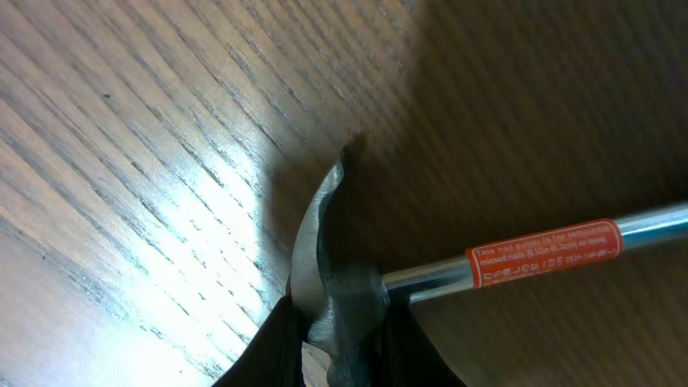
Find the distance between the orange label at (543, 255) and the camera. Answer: 8.3 centimeters
